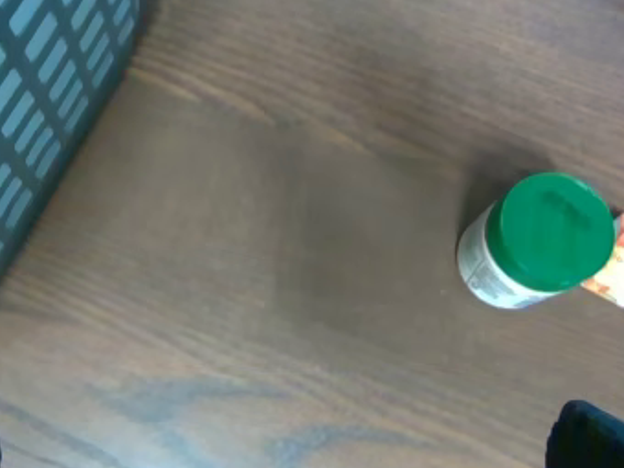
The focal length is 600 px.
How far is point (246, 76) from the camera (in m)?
0.453
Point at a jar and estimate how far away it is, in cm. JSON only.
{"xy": [534, 248], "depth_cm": 33.0}
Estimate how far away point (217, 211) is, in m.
0.421
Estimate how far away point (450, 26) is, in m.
0.469
